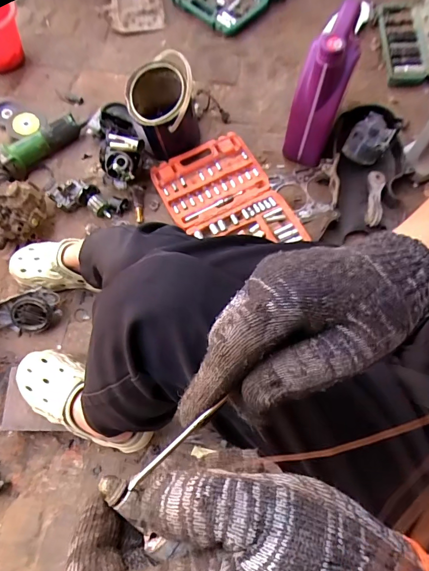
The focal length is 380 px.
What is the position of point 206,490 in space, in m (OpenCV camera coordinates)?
(-0.003, 0.079, 0.143)

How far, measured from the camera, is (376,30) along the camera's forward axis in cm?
110.5

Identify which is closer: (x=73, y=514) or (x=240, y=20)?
(x=73, y=514)

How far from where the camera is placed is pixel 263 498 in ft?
0.475

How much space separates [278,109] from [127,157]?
1.401 ft

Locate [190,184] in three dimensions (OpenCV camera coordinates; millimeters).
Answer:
(-57, -236, 898)

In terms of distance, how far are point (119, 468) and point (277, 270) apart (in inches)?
26.24

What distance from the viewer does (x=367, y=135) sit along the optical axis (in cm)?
87.2

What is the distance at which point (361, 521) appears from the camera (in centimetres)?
15.3

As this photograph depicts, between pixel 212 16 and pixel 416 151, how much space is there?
2.152ft

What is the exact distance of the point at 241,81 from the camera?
1.001 m

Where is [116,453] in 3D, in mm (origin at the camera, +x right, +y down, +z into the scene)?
(-188, 325, 721)

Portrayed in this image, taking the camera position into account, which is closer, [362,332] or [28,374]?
[362,332]

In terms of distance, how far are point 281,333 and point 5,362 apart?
2.529 ft

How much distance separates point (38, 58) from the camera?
3.342 ft

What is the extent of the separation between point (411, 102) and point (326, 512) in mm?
1146

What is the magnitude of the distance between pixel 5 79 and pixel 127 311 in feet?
3.249

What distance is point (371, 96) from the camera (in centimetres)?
108.7

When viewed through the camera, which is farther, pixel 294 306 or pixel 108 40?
pixel 108 40

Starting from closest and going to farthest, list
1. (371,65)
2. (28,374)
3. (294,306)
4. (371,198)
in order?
(294,306) < (28,374) < (371,198) < (371,65)

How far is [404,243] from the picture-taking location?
21.8cm

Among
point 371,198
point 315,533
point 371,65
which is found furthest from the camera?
point 371,65

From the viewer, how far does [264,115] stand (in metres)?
0.989
